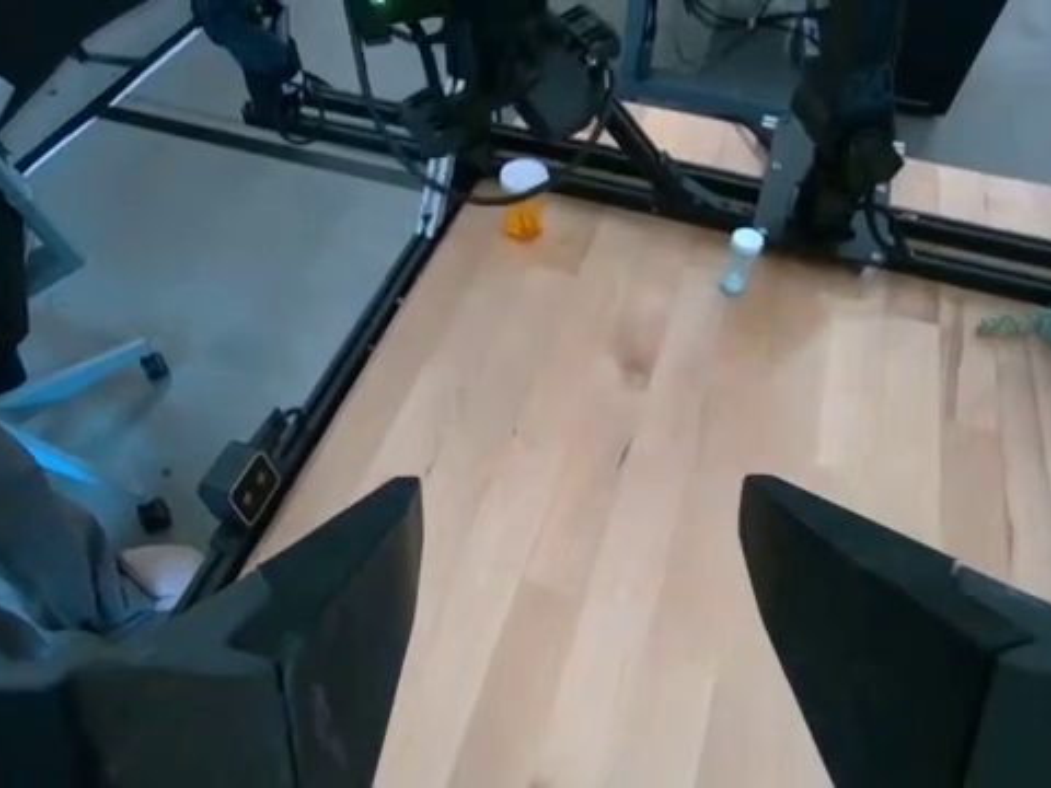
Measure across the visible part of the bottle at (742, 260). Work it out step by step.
Actual size ≈ 6.4 cm
Edge pixels: (733, 293), (751, 228)
Apparent size = √((751 − 733)² + (293 − 228)²) = 67 px
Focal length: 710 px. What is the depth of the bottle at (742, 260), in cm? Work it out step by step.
Distance = focal length × actual size / apparent size = 710 × 6.4 / 67 = 67.8 cm
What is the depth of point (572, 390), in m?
0.60
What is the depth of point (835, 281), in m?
0.68
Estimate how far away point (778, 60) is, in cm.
232.3
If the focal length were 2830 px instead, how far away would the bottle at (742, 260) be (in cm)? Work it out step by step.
Distance = focal length × actual size / apparent size = 2830 × 6.4 / 67 = 270.3 cm
